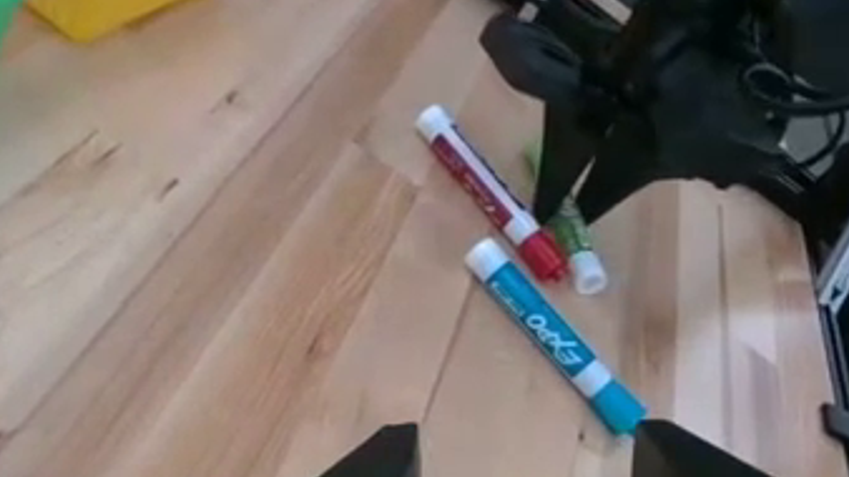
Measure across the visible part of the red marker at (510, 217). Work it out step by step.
Physical size ≈ 12.2 cm
Opposite edges: (422, 112), (561, 277)
Apparent size = √((561 - 422)² + (277 - 112)²) = 216 px
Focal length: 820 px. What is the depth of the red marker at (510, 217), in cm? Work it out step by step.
Distance = focal length · physical size / apparent size = 820 · 12.2 / 216 = 46.3 cm
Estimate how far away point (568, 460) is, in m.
0.374
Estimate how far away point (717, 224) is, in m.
0.627
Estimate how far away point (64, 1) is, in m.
0.341
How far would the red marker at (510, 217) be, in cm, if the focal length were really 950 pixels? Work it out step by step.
Distance = focal length · physical size / apparent size = 950 · 12.2 / 216 = 53.7 cm
